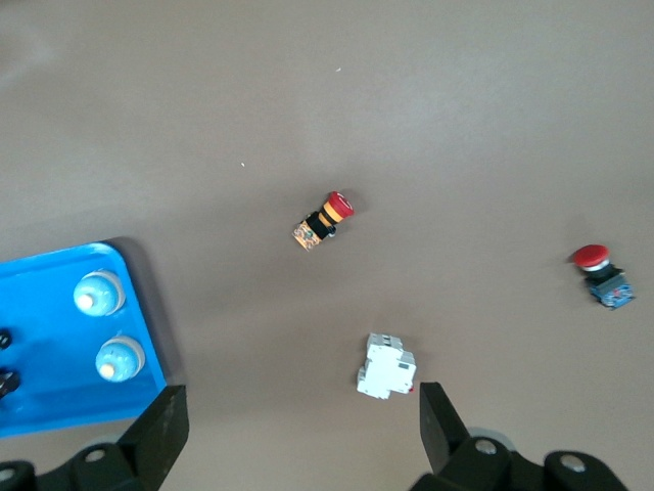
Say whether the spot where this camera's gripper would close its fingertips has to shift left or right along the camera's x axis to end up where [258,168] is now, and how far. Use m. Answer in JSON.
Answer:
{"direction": "left", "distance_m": 0.081}

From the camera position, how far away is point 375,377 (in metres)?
0.531

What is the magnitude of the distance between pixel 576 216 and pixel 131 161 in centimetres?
57.9

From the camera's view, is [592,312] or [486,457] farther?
[592,312]

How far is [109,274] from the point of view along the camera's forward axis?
552 mm

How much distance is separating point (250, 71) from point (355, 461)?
1.896 feet

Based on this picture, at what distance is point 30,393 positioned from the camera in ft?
2.059

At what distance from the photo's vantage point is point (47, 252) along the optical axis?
567mm

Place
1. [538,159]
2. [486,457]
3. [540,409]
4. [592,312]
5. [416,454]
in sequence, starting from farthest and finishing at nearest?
1. [416,454]
2. [540,409]
3. [592,312]
4. [538,159]
5. [486,457]

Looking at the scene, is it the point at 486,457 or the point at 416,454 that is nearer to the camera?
the point at 486,457

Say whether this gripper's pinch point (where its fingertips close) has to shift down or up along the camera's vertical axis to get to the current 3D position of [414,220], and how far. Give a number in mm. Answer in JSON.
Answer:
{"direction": "up", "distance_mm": 94}

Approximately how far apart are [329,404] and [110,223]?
40.7 cm

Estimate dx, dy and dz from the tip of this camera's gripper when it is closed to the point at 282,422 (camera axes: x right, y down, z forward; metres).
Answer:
(-0.061, 0.209, 0.438)

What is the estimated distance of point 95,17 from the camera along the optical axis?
484 millimetres

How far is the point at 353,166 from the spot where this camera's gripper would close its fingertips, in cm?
37.6

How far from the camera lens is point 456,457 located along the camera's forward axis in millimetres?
103

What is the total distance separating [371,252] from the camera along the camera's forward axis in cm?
52.5

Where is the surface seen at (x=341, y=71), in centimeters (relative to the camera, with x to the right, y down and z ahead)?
(1.5, -21.2, 47.4)

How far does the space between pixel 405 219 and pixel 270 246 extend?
0.599ft

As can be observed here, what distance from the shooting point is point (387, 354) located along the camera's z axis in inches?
20.54

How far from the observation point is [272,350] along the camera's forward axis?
573 millimetres

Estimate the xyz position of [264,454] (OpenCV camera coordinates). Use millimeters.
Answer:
(-103, 327, 619)

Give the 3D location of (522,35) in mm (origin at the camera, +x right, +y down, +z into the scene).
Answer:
(221, -242, 447)

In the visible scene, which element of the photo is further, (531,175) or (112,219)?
(112,219)

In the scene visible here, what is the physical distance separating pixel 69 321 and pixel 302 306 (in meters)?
0.356

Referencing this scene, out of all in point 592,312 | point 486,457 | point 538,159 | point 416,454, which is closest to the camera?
point 486,457

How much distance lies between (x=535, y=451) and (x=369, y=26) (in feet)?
2.054
